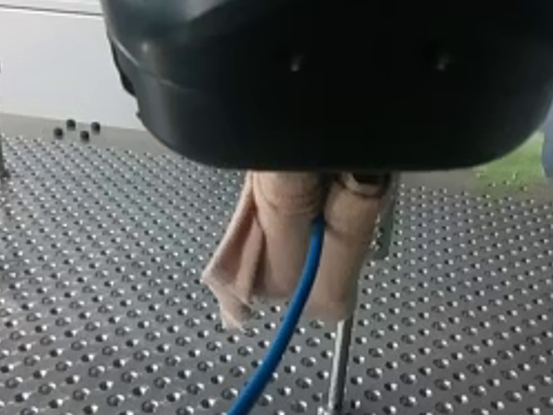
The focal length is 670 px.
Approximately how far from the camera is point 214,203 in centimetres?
60.6

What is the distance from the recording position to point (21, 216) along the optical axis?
0.560 metres

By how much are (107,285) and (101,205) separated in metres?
0.125

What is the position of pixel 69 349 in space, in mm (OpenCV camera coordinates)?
(-126, 87, 409)

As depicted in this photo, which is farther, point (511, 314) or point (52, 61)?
point (52, 61)

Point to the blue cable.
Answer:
(269,365)

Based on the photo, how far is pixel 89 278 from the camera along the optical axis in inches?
18.91

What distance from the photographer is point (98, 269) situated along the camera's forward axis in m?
0.493

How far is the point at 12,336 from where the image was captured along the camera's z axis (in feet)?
1.379

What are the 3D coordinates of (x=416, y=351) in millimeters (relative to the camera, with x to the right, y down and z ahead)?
(89, 92, 428)

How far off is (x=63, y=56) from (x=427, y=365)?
994mm

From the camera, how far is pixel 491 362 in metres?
0.426

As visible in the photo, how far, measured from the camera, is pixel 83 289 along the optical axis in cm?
46.9

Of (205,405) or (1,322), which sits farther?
(1,322)

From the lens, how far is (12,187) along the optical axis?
60.8cm

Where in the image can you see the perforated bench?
(14, 369)

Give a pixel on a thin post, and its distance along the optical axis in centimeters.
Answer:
(336, 373), 35.6 centimeters

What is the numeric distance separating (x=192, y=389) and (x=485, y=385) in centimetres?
17.4

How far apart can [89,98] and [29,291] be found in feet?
2.732

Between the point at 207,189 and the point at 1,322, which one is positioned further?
the point at 207,189
